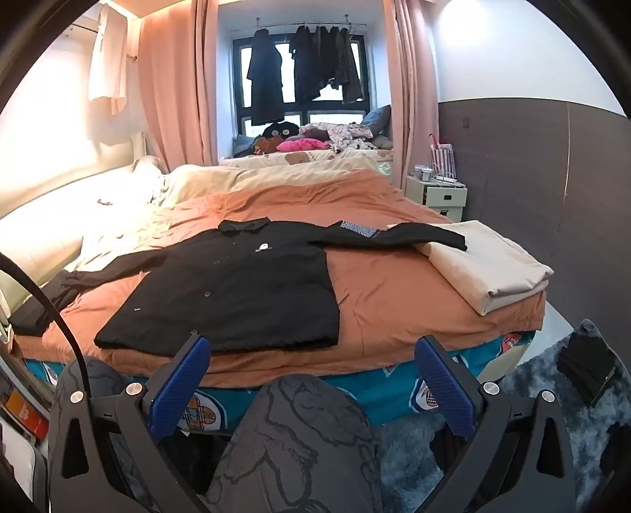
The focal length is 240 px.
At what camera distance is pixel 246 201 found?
43.44 inches

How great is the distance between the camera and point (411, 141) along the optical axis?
5.761 feet

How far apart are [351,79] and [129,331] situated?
100.45 inches

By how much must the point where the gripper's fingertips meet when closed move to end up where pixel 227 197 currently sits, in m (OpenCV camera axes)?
(-0.397, -0.357, 0.992)

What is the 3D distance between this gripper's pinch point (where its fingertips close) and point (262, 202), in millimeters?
1069

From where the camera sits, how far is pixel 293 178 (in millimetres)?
1194

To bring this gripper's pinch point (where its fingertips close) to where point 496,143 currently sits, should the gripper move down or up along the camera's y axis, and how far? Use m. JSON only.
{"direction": "up", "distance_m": 0.892}

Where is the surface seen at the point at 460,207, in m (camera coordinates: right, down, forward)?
(1.196, -0.452, 1.692)

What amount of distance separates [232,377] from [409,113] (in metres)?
2.193

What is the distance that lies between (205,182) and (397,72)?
180.1 cm

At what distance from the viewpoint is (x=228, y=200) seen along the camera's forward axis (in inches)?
43.99

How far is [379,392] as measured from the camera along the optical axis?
0.443m

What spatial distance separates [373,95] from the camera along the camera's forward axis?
2.342 m

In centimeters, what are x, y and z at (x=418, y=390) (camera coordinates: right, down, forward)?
(23.7, 27.8, 45.9)

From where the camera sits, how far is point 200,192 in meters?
1.278

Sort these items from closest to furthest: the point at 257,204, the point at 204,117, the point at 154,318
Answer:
the point at 154,318 → the point at 257,204 → the point at 204,117

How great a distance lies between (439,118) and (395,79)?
56.9cm

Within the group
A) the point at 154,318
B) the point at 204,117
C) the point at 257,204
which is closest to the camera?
the point at 154,318

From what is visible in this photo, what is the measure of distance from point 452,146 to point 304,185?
1.549m

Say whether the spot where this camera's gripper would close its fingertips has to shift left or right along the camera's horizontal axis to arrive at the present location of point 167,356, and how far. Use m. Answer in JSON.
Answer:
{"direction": "left", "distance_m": 0.227}

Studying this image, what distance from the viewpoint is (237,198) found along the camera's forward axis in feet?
3.674

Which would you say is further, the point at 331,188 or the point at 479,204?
the point at 479,204

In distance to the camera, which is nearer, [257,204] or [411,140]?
[257,204]

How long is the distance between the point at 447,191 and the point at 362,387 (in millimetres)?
1736

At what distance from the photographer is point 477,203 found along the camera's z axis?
1589 mm

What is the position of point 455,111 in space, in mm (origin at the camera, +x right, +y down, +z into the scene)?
(1245, -1304, 1560)

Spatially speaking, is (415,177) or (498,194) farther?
(415,177)
